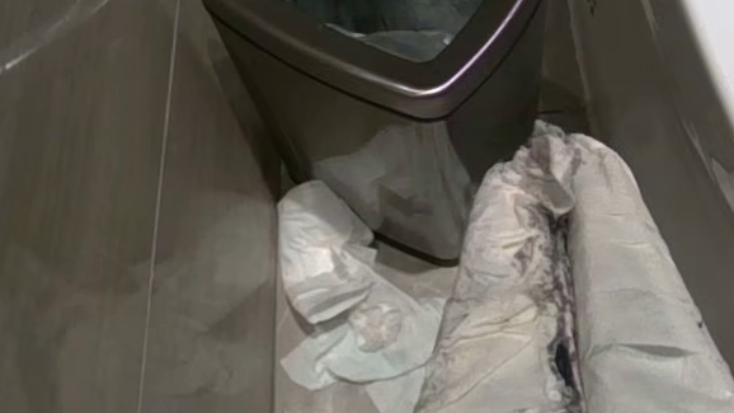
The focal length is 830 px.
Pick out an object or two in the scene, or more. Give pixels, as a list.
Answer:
- waste bin (372, 29)

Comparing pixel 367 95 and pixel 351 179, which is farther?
pixel 351 179

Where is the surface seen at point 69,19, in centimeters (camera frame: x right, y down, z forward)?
(-14.4, -9.2, 42.9)

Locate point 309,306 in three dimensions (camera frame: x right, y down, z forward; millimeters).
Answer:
(-48, 89, 751)

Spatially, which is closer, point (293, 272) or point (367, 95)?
point (367, 95)

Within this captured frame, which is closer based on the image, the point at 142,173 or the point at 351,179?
the point at 142,173

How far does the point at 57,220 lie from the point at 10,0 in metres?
0.097

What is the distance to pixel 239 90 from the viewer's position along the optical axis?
0.753 m

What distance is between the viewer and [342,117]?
0.612 m

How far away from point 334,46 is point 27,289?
269mm

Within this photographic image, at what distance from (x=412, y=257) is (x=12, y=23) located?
0.471m

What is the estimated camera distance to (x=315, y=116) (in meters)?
0.643

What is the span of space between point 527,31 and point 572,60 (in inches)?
12.61

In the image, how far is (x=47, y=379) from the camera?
0.375 m

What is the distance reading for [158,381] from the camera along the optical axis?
492mm

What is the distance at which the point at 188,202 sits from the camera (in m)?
0.580

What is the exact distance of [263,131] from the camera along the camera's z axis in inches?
32.13

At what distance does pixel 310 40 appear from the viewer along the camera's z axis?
22.16 inches
